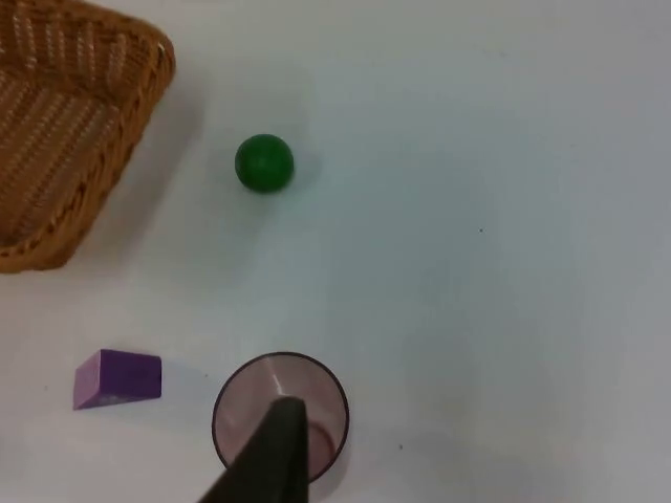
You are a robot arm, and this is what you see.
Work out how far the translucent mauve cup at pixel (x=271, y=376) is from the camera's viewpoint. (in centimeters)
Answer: 35.1 centimeters
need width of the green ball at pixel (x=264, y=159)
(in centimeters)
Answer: 4.3 centimeters
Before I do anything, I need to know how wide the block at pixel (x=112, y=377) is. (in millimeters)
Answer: 33 millimeters
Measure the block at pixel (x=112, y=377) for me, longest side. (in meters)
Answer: 0.056 meters
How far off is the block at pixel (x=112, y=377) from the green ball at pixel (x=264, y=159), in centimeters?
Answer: 18.6 centimeters
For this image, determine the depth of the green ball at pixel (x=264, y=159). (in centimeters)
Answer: 47.1 centimeters
